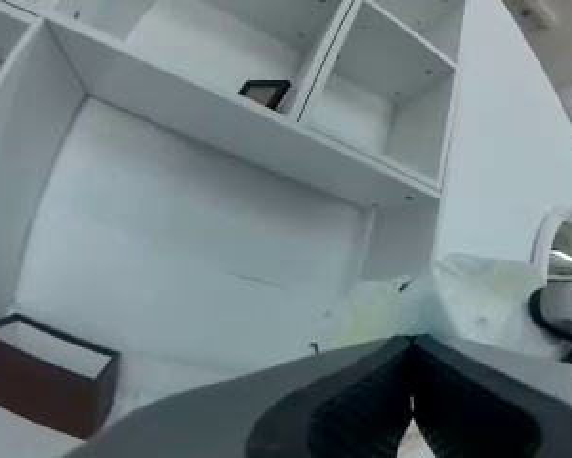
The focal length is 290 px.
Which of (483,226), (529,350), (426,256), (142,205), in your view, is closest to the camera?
(529,350)

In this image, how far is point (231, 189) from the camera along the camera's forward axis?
640mm

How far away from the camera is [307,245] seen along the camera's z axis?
2.209 feet

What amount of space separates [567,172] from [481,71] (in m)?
0.851

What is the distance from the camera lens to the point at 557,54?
2.668 metres

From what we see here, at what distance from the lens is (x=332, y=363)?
0.304 ft

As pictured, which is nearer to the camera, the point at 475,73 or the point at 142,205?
the point at 142,205

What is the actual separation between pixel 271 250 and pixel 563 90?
18.280 feet

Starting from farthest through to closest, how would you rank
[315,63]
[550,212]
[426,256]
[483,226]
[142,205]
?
[550,212], [483,226], [142,205], [426,256], [315,63]

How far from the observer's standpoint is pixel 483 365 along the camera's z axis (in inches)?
2.79

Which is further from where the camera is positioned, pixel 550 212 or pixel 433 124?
pixel 550 212

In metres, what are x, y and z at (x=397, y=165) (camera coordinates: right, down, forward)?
(0.182, -0.108, 0.451)

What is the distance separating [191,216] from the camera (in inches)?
24.43

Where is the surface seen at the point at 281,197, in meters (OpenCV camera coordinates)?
(-0.012, -0.070, 0.664)

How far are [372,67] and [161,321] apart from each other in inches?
28.53

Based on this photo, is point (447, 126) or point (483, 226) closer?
point (447, 126)

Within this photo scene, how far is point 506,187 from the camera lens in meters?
0.859

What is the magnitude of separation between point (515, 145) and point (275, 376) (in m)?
1.298

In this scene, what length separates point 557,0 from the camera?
7.016 feet

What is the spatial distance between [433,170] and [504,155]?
69.2cm

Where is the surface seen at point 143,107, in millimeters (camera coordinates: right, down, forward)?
(-277, -213, 535)

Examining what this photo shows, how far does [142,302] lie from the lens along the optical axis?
1.935 ft

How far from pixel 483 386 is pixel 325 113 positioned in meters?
0.710
